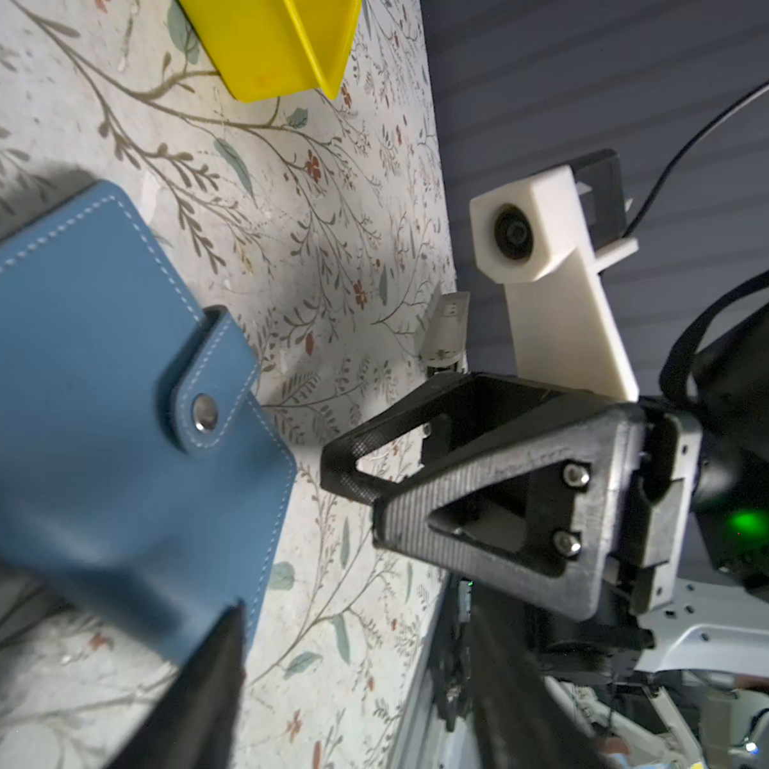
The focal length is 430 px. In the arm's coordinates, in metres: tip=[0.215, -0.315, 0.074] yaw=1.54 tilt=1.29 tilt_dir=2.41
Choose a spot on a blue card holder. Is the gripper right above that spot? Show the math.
Blue card holder: pixel (13, 398)
Going straight down, the gripper lands at: (209, 619)
Gap right in the image ≈ -0.056 m
Gap up in the image ≈ 0.039 m
Image right, in the arm's axes = (cos(yaw), sin(yaw)) = (cos(1.54), sin(1.54)) = (0.031, 1.000)
Image up, in the arm's axes = (-sin(yaw), cos(yaw)) = (-1.000, 0.031)
Move = gap right · image right + gap up · image up = -0.056 · (0.031, 1.000) + 0.039 · (-1.000, 0.031) = (-0.041, -0.055) m
Goal = tip + move = (0.215, -0.315) + (-0.041, -0.055) = (0.174, -0.370) m
Distance to move = √((-0.041)² + (-0.055)²) = 0.069 m
Lined up (within 0.02 m)? 0.069 ≥ 0.02, so no
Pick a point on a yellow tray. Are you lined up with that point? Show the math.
Yellow tray: pixel (278, 46)
Going straight down, the gripper lands at: (209, 619)
Gap right in the image ≈ -0.017 m, ignoring height (the point only appears right of the landing spot because of the viewpoint)
Gap up in the image ≈ 0.167 m
Image right, in the arm's axes = (cos(yaw), sin(yaw)) = (cos(1.54), sin(1.54)) = (0.031, 1.000)
Image up, in the arm's axes = (-sin(yaw), cos(yaw)) = (-1.000, 0.031)
Move = gap right · image right + gap up · image up = -0.017 · (0.031, 1.000) + 0.167 · (-1.000, 0.031) = (-0.168, -0.012) m
Goal = tip + move = (0.215, -0.315) + (-0.168, -0.012) = (0.047, -0.327) m
Distance to move = √((-0.168)² + (-0.012)²) = 0.168 m
Lined up (within 0.02 m)? 0.168 ≥ 0.02, so no
